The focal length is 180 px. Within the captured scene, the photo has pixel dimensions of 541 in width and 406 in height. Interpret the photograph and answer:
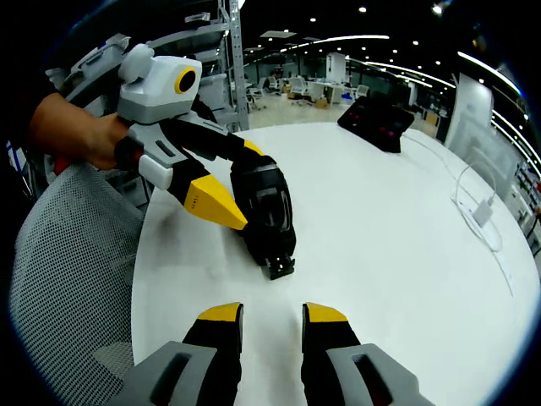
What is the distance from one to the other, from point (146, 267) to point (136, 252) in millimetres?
58

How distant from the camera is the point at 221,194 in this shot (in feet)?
0.430

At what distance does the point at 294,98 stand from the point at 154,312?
4.826m

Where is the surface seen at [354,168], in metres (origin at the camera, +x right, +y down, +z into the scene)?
(0.156, -0.086, 0.310)

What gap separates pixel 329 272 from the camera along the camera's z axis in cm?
17.0

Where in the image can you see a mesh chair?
(76, 280)

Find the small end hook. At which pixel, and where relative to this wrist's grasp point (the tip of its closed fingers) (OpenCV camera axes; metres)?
(281,266), offset (0.005, -0.012, 0.040)

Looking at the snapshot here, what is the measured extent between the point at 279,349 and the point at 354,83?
5815mm

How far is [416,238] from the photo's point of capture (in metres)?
0.183

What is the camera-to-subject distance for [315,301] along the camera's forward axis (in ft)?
0.491

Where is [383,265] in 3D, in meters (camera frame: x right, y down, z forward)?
(0.122, 0.057, 0.165)

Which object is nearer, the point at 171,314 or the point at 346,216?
the point at 171,314

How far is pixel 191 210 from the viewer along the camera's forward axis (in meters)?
0.131

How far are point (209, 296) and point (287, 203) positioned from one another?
119 millimetres

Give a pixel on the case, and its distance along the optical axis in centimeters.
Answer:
[265, 208], 15.4 centimeters

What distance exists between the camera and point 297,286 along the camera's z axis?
163mm

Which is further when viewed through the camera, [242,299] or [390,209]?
[390,209]

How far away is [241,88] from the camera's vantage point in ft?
2.985

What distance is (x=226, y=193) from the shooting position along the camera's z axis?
0.443 ft

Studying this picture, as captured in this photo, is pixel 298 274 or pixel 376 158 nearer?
pixel 298 274
